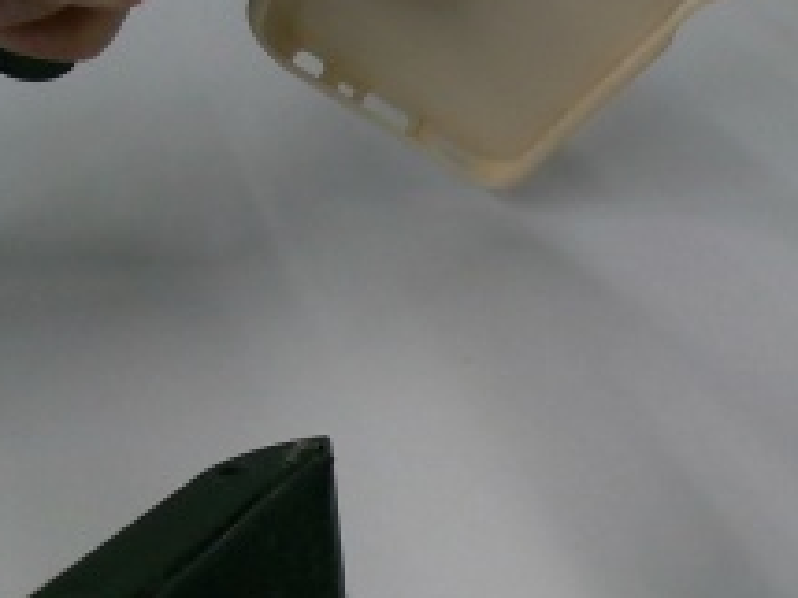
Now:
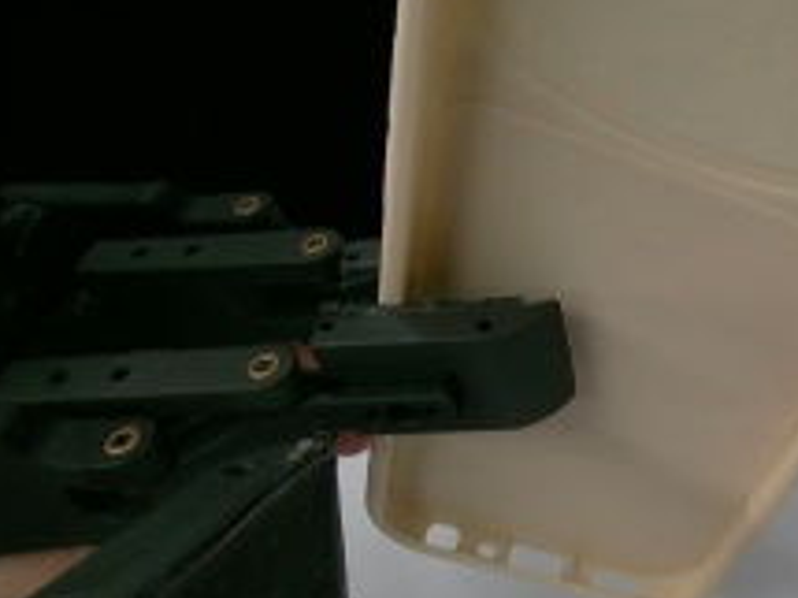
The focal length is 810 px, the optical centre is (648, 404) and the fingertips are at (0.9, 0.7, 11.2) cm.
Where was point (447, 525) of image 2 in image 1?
[314, 55]
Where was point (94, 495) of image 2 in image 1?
out of view
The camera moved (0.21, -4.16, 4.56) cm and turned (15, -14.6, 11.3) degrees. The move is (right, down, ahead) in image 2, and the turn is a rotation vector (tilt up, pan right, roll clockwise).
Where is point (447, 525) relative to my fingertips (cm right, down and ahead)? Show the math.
Match in image 1: (314, 55)
Lens distortion: small
Without the rotation = (314, 55) rotated by (-15, 14.6, -11.3) degrees = (516, 343)
Shift in y = 343 − 525 = -182 px
Pixels from centre = 343 − 404 = -61 px
Depth = (focal length × move down − pixels from centre × move ahead) / shift = (810 × (-4.16) − (-61) × 4.56) / (-182) = (-3369.6 − (-278.16)) / (-182) = -3091.44 / (-182) = 17.0 cm
Right of the camera = (x − centre x) × depth / focal length = (447 − 648) × 17.0 / 810 = -4.2 cm
Down from the camera = (y − centre y) × depth / focal length = (525 − 404) × 17.0 / 810 = 2.5 cm
From the fingertips = (right, down, depth) − fingertips = (-4.2, 2.5, 17.0) − (0.9, 0.7, 11.2) = (-5.1, 1.8, 5.8) cm
Would closing now pinch that exact spot? no
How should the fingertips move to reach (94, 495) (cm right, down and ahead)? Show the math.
Match in image 1: out of view, so can't triangulate
Estimated depth ≈ 12.4 cm
Right of the camera = (x − centre x) × depth / focal length = (94 − 648) × 12.4 / 810 = -8.5 cm
Down from the camera = (y − centre y) × depth / focal length = (495 − 404) × 12.4 / 810 = 1.4 cm
From the fingertips = (right, down, depth) − fingertips = (-8.5, 1.4, 12.4) − (0.9, 0.7, 11.2) = (-9.4, 0.7, 1.2) cm
Would closing now pinch that exact spot? no
